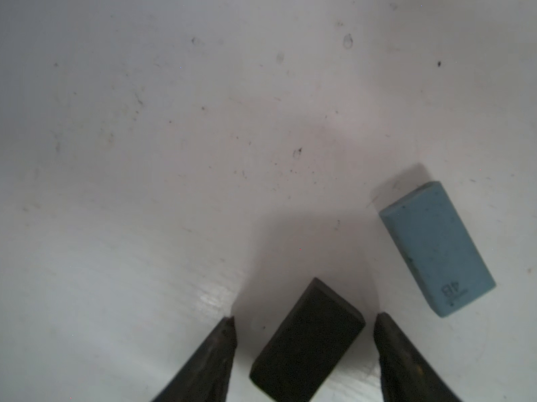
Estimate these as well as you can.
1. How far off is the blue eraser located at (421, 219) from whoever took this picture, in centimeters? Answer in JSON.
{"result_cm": 8.6}
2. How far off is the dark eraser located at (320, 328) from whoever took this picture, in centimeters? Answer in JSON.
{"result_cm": 8.9}
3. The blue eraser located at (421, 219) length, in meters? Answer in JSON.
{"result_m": 0.045}
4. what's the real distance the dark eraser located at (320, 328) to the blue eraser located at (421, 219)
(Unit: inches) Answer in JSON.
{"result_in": 2.2}
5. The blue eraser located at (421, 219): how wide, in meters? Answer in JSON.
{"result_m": 0.025}
